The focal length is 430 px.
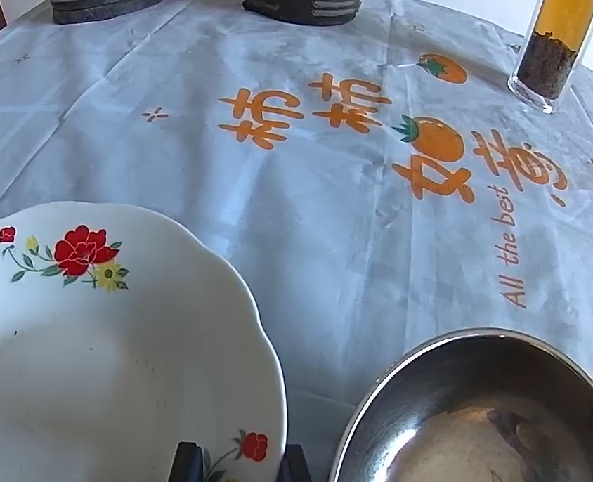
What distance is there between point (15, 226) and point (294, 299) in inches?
5.34

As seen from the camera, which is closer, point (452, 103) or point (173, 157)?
point (173, 157)

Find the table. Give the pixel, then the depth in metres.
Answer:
(300,253), 0.233 metres

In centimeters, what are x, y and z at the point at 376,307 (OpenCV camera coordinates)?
(4.1, 3.3, 21.7)

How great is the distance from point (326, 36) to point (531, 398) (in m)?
0.404

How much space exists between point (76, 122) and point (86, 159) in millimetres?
55

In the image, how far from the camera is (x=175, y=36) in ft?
1.353

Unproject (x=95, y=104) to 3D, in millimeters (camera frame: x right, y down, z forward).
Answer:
(-159, -122, 321)

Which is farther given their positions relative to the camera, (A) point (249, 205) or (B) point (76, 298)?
(A) point (249, 205)

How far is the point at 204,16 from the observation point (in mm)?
456

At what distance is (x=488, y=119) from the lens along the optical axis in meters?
0.360

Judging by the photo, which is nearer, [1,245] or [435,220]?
[1,245]

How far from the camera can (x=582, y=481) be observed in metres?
0.125

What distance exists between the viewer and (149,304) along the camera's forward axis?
152 millimetres

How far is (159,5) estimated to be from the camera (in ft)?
1.598

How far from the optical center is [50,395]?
137 mm

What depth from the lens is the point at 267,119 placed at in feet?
1.021

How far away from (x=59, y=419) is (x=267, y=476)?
0.087 m

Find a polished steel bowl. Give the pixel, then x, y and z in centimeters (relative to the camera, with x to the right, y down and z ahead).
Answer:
[483,464], at (7.8, 8.3, 14.5)
